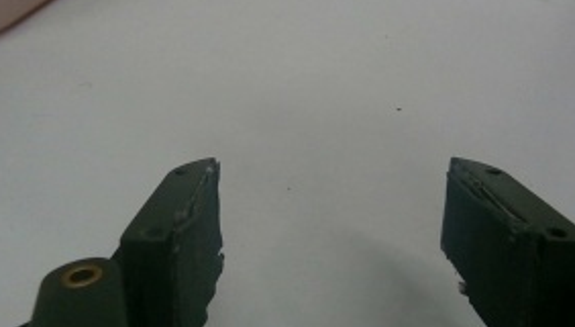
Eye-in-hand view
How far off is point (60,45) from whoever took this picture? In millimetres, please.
Around 184 millimetres
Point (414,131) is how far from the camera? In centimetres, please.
Around 15.1 centimetres
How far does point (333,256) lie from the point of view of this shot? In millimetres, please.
Around 126 millimetres
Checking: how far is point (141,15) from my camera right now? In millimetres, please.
Around 195 millimetres
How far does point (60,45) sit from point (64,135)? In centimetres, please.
Around 5.1 centimetres
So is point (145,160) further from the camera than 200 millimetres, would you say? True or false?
False
